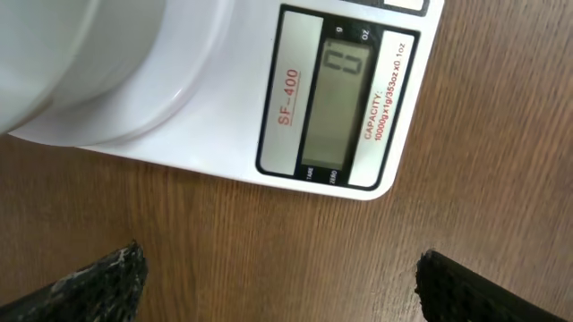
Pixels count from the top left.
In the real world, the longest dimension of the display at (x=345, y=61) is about 52 millimetres.
